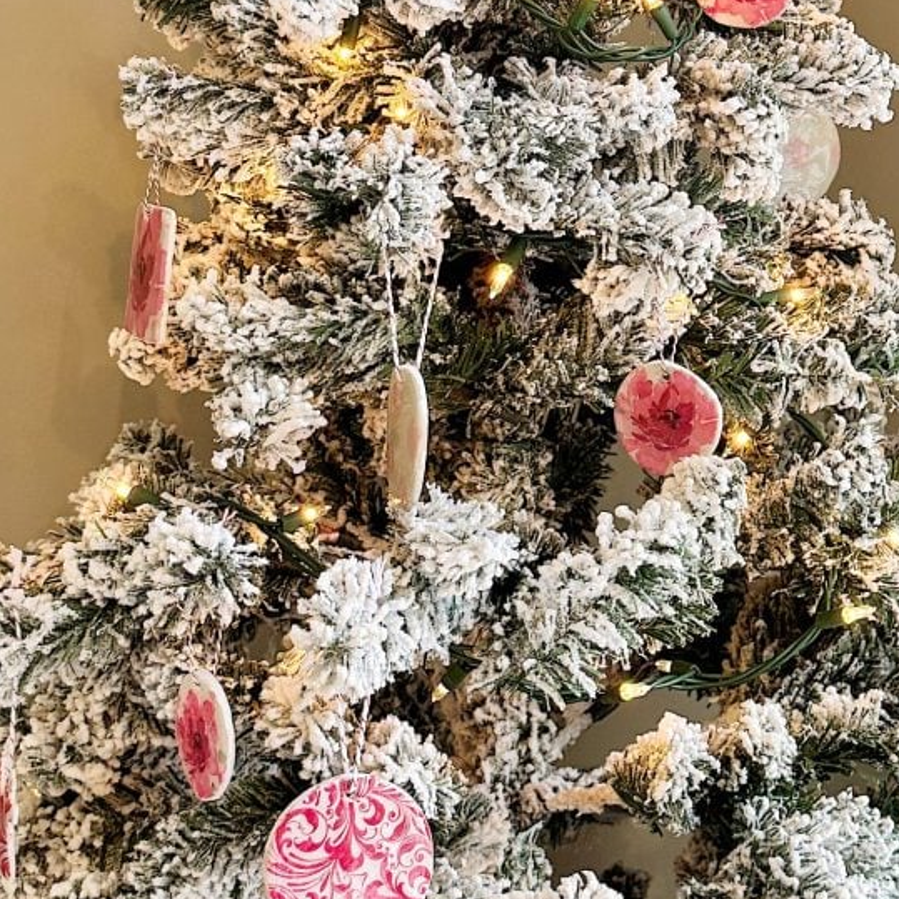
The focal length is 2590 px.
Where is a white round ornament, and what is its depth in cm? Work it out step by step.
Location: (204, 734)
Opposite edges: (197, 669), (212, 799)
Span in pixels = √((212 − 197)² + (799 − 669)²) = 131 px
Physical span ≈ 6.3 cm
Distance = focal length × physical span ÷ span in pixels = 2590 × 6.3 ÷ 131 = 124.6 cm
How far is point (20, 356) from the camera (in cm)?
168.3
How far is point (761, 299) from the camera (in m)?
1.391
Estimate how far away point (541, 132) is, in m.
1.305
